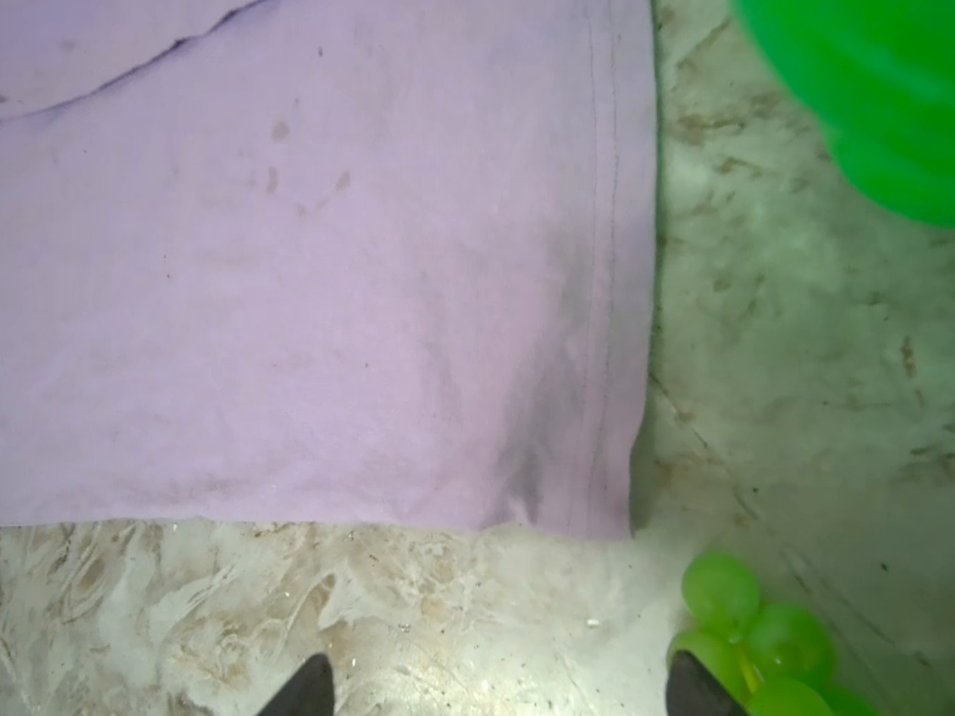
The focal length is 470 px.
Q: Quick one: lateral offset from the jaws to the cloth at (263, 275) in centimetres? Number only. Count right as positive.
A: -10.0
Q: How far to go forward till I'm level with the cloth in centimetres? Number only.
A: 14.4
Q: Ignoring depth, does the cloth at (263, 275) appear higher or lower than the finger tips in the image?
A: higher
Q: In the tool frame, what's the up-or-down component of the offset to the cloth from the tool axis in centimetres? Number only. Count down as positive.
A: -4.6
